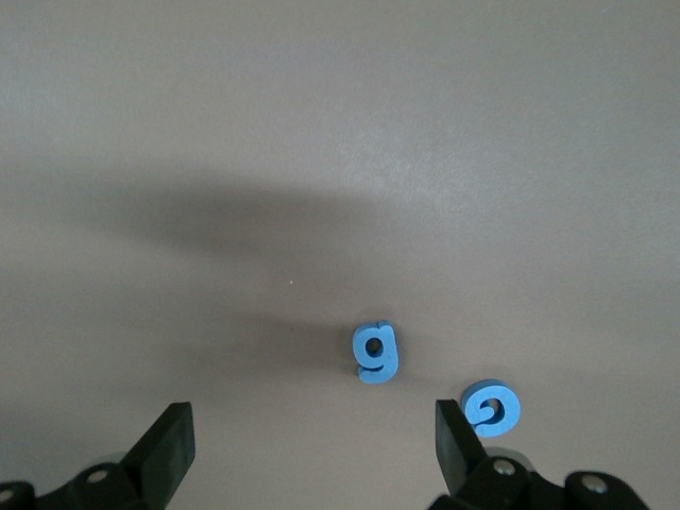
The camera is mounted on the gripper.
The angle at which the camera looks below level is 81 degrees.
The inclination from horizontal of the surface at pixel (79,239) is 0 degrees.
